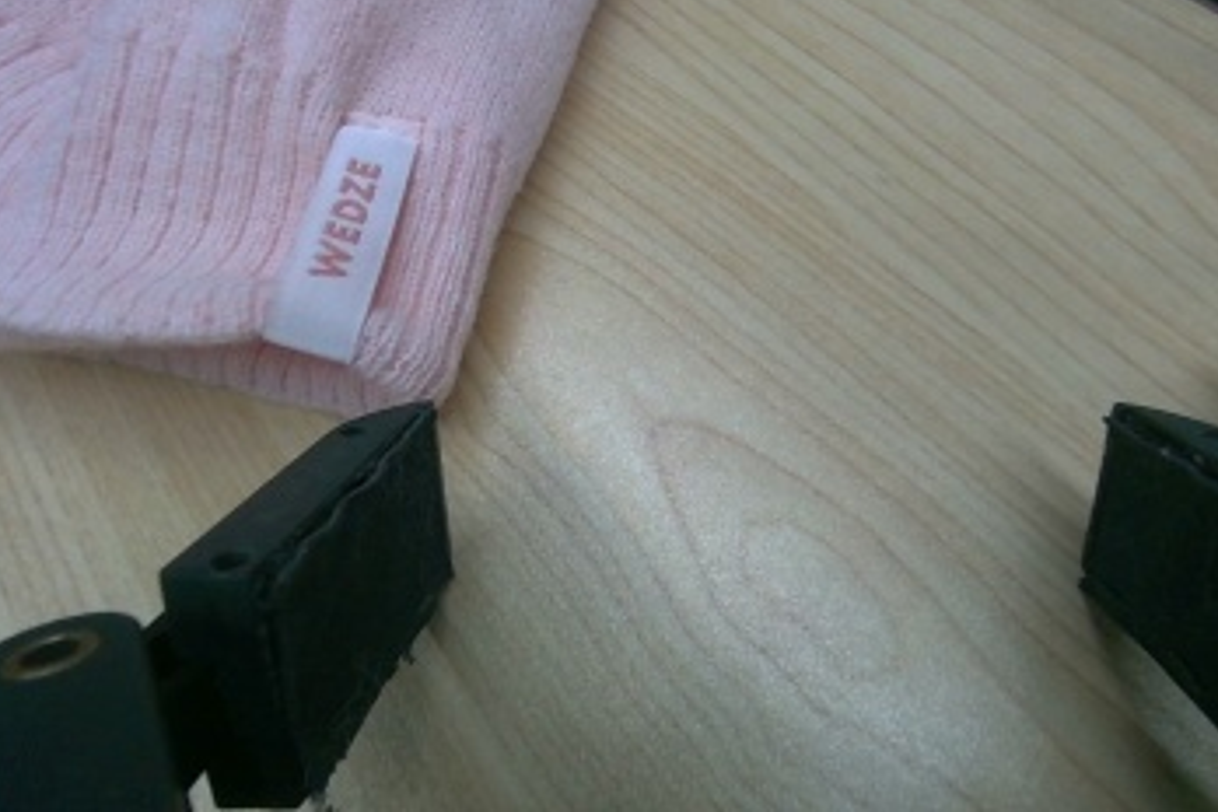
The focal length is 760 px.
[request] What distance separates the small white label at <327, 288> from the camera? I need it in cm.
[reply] 9.5 centimeters.
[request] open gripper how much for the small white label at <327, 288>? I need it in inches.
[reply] I'd say 0.4 inches.
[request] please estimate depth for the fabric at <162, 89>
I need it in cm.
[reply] 10.5 centimeters or so.
